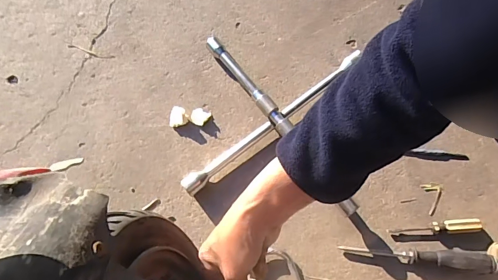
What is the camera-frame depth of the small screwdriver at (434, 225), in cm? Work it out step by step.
Opposite edges: (389, 231), (482, 225)
Physical size across the line of sight ≈ 13.1 cm
Size in the image = √((482 - 389)² + (231 - 225)²) = 93 px
Focal length ≈ 370 px
Distance = focal length · physical size / size in the image = 370 · 13.1 / 93 = 52.1 cm
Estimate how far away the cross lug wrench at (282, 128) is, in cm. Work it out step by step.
Opposite edges: (208, 37), (353, 213)
Physical size across the line of sight ≈ 34.1 cm
Size in the image = √((353 - 208)² + (213 - 37)²) = 228 px
Distance = focal length · physical size / size in the image = 370 · 34.1 / 228 = 55.3 cm
